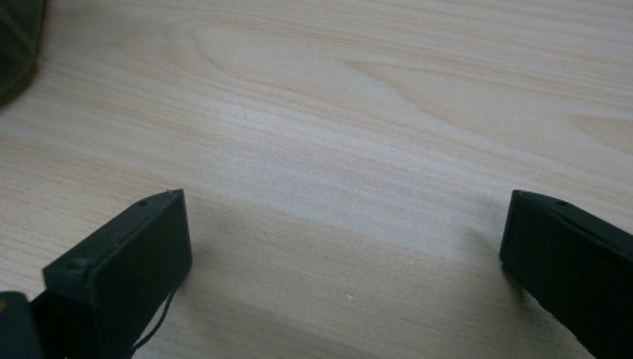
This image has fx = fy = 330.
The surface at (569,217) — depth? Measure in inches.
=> 2.7
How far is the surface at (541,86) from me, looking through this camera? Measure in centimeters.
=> 13.1
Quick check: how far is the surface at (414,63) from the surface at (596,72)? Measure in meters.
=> 0.076
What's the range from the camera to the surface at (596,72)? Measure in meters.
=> 0.134
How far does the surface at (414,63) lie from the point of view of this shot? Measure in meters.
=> 0.136
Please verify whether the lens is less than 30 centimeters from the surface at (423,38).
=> yes
